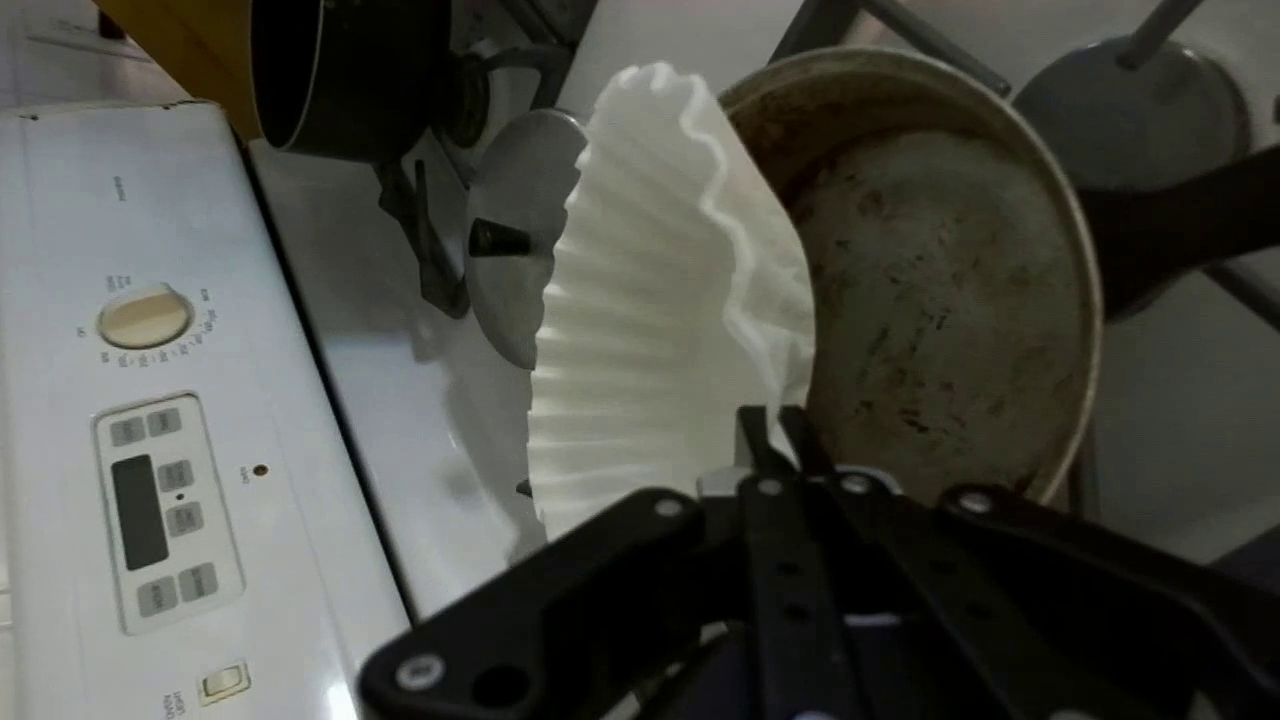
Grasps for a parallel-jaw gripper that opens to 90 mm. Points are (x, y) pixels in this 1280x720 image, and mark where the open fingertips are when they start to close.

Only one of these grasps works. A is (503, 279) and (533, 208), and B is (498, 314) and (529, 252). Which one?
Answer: A

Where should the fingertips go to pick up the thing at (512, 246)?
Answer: [[502, 271], [532, 214]]

